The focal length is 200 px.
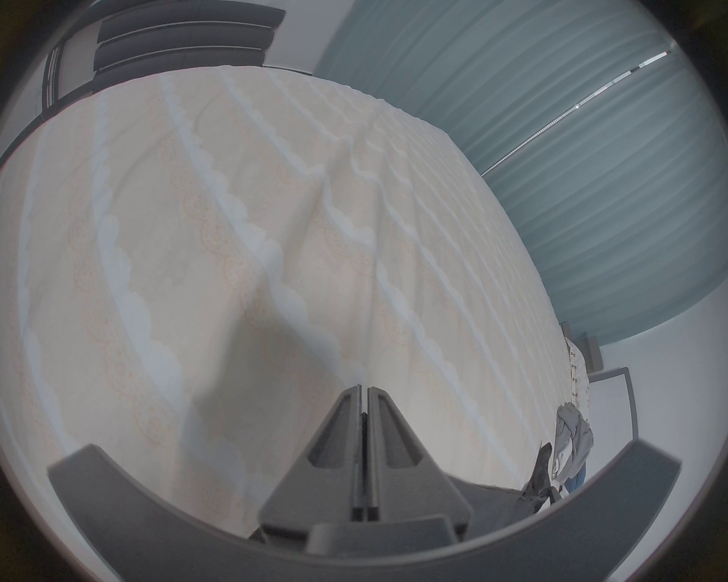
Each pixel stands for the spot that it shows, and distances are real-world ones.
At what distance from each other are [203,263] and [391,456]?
120 millimetres

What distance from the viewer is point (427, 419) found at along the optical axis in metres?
0.131

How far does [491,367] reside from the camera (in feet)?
0.682

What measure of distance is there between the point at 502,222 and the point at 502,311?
50.3cm

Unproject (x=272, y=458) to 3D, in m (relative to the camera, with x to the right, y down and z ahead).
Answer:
(-0.044, 0.082, 0.072)

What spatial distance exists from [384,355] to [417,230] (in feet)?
0.476

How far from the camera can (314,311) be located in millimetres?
114

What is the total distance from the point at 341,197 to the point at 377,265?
0.069 metres

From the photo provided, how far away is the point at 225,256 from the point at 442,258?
8.37 inches

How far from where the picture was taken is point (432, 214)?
0.254 m

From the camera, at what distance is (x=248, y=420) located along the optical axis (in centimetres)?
7.4

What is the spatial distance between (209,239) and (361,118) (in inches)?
12.75

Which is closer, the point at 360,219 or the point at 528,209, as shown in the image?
the point at 360,219

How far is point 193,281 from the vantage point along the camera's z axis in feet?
0.266

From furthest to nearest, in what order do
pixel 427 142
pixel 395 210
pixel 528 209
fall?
pixel 528 209
pixel 427 142
pixel 395 210

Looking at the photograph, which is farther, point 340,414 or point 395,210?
point 395,210

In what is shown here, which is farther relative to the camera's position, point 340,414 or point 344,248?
point 344,248

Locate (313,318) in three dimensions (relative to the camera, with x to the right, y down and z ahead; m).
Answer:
(-0.029, 0.016, 0.112)

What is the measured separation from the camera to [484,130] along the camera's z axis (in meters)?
0.832

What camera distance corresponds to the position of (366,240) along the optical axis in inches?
6.20

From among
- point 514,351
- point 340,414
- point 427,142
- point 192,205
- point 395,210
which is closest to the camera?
point 340,414

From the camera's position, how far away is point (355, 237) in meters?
0.153

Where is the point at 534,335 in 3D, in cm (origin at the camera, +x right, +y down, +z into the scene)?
(42.3, 11.0, 38.4)
